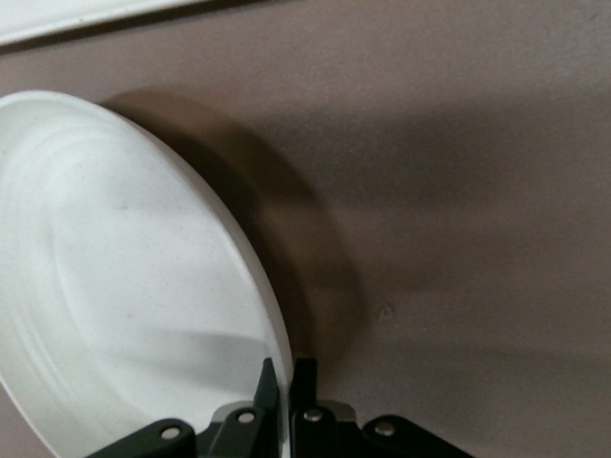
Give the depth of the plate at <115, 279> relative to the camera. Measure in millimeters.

approx. 209 mm

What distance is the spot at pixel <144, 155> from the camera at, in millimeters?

approx. 173 mm

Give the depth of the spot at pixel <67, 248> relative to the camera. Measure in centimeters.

approx. 21.9 cm

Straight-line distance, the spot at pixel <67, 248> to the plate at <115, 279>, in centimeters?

approx. 3.3 cm

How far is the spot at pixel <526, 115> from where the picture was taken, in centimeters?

approx. 10.9 cm

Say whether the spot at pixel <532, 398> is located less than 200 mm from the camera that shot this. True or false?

true

